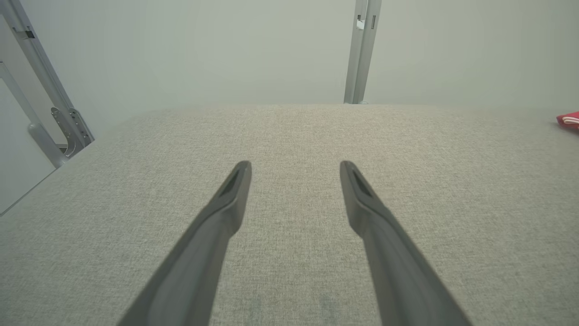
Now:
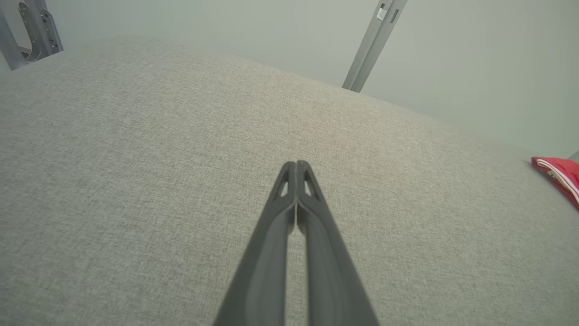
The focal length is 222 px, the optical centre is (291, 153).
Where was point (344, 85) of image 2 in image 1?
[344, 99]
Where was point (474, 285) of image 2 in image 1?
[517, 273]
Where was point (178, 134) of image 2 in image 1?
[197, 192]
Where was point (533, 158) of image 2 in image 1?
[559, 118]
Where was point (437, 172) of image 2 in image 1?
[452, 163]
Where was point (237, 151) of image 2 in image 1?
[250, 194]
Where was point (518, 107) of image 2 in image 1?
[531, 67]
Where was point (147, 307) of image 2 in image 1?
out of view
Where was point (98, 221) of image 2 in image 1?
[143, 287]
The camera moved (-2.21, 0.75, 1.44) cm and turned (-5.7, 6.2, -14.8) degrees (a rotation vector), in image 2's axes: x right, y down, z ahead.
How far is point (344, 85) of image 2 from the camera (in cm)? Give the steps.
Match in image 1: (344, 99)
Lens distortion: small
With the camera's turn undone = (344, 99) rotated by (5.7, -6.2, 14.8) degrees = (335, 89)
Parallax in x = 335 - 344 = -9 px, too small to triangulate
Estimated depth ~ 75.0 cm
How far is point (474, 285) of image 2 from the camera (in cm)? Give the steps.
Match in image 1: (517, 273)
Lens distortion: too large to triangulate
Estimated depth ~ 18.0 cm
